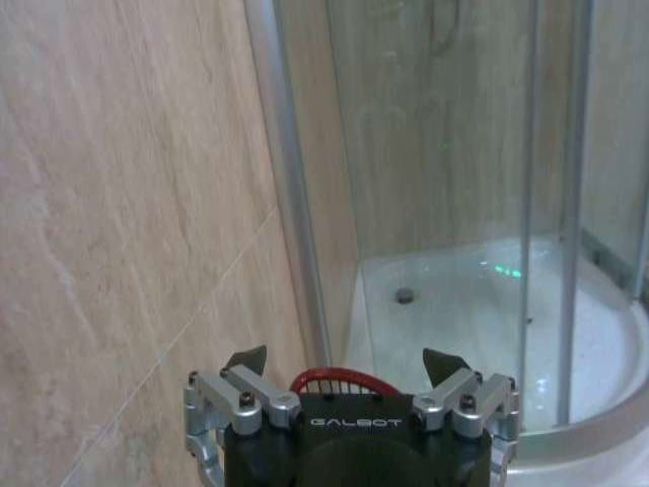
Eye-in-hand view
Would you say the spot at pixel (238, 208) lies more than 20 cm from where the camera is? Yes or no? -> Yes.
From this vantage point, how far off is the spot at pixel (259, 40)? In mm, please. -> 470 mm.
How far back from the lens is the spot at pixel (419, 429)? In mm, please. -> 116 mm.
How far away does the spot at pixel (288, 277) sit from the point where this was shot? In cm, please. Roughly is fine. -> 55 cm.
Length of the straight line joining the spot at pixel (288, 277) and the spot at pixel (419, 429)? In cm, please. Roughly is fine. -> 45 cm.
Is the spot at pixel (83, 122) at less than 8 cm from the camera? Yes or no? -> No.
